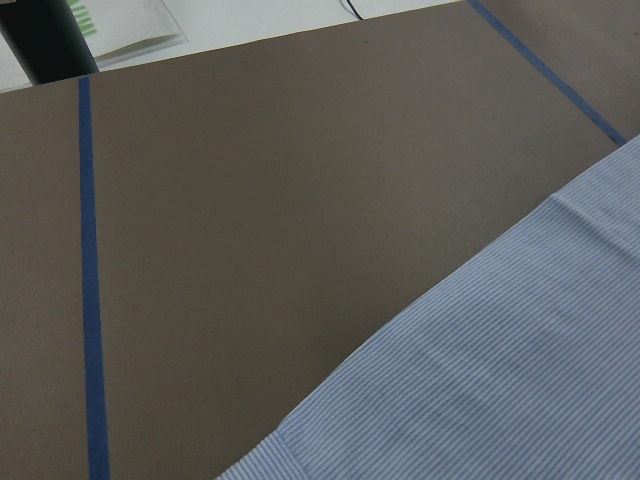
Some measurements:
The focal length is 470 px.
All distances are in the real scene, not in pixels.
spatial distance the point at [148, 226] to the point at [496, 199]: 24.6 centimeters
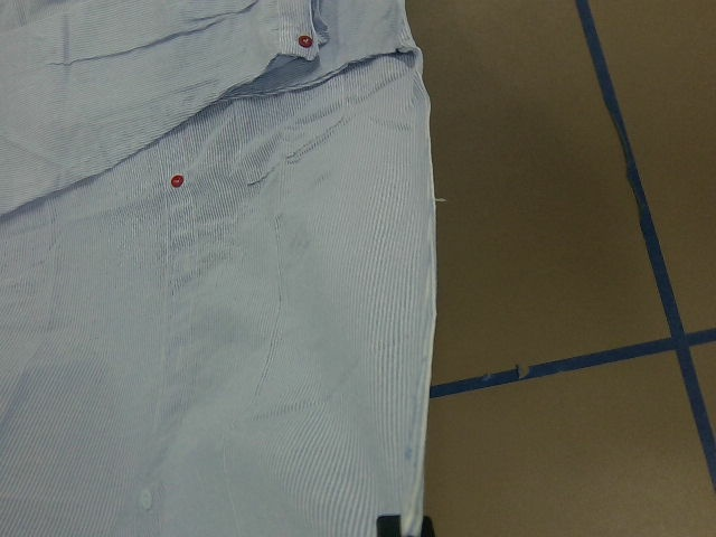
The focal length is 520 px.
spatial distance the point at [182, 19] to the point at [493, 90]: 29.6 centimeters
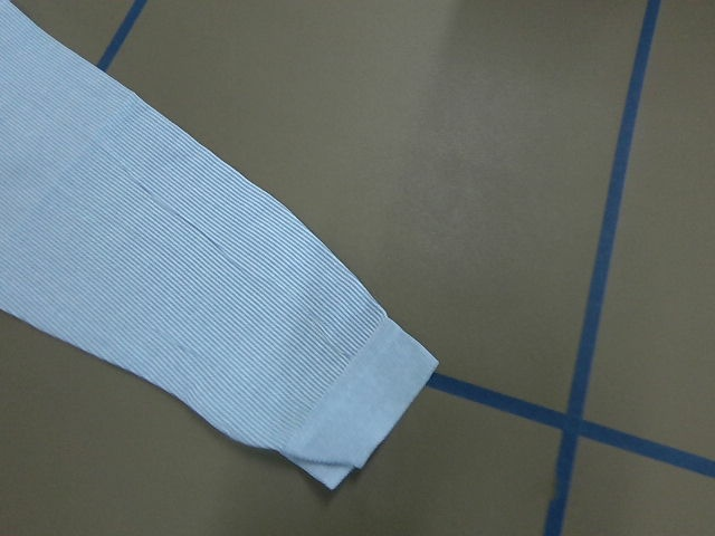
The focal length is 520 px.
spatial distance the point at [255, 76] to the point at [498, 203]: 20.9 centimeters
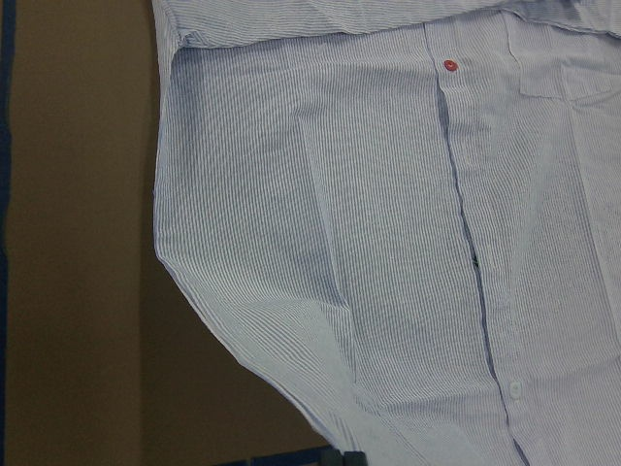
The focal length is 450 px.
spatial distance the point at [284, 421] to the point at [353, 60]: 30.1 centimeters
